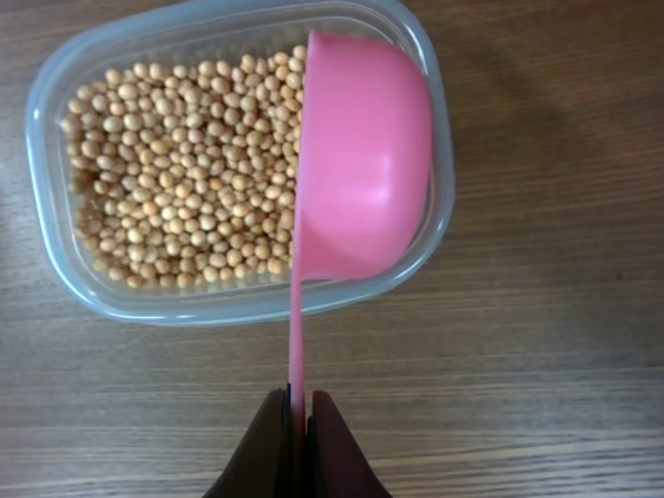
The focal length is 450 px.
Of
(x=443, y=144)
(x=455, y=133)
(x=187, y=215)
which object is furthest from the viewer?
(x=455, y=133)

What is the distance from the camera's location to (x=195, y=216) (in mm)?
185

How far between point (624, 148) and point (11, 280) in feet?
1.10

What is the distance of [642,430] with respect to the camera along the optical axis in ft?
0.79

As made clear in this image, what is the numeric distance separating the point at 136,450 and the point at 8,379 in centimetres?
8.6

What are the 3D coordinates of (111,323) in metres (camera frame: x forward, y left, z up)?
(0.244, 0.125, -0.042)

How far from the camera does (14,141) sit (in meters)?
0.24

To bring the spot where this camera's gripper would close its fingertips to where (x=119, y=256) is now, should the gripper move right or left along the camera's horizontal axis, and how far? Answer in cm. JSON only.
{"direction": "left", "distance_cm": 7.9}

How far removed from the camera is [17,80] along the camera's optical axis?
236mm

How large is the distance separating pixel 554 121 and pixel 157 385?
25.3 cm

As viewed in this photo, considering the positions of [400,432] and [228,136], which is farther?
[400,432]

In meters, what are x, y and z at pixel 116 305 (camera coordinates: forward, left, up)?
(0.168, 0.084, -0.022)

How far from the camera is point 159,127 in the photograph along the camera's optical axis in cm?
18.2

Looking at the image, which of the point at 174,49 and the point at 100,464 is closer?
the point at 174,49

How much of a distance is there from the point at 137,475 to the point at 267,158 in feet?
0.65

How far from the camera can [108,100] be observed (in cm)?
17.4

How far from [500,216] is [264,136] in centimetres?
12.6

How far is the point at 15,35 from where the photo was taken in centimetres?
23.4

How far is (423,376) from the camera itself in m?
0.24

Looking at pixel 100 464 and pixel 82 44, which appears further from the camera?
pixel 100 464

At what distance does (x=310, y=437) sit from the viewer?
0.07 meters

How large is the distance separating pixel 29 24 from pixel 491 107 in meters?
0.25

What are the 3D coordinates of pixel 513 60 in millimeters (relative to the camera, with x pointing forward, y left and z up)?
(230, -91, 95)

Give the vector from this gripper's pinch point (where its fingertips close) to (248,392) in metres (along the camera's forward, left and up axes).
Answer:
(0.150, 0.039, -0.044)

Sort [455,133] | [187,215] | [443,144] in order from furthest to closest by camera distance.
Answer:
[455,133] → [187,215] → [443,144]

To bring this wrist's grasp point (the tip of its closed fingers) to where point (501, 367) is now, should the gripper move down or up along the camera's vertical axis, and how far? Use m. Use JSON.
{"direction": "down", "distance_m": 0.027}

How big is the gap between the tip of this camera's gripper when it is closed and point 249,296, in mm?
81
